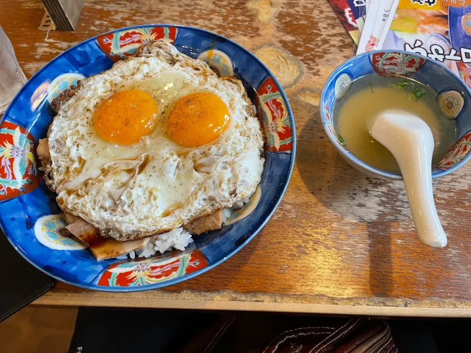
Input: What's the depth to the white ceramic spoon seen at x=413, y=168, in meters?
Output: Around 0.294 m
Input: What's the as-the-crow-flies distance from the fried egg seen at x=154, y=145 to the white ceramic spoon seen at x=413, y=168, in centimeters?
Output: Around 21.4 cm
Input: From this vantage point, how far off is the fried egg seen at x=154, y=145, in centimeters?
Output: Around 33.4 cm
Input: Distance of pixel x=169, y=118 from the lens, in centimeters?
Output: Around 33.9 cm
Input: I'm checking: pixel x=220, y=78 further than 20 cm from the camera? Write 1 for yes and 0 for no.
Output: 1
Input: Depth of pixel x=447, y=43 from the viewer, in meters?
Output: Around 0.426 m
